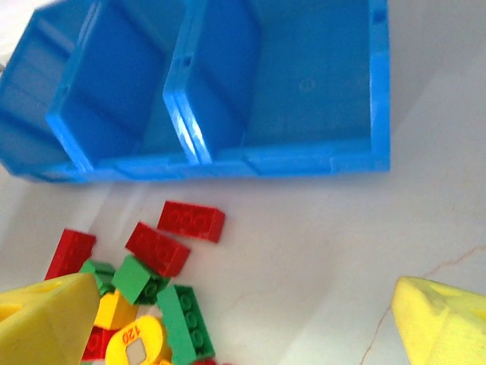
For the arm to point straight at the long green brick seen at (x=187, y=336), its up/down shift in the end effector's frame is 5.8 inches down.
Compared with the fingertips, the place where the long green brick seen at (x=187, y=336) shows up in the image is lower.
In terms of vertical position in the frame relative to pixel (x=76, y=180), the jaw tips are further down.
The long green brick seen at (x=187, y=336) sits 7.0 inches from the gripper's fingertips.
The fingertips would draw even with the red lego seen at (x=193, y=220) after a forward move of 6.8 inches.
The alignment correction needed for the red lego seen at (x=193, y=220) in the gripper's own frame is 2.0 inches to the left and 3.6 inches down.
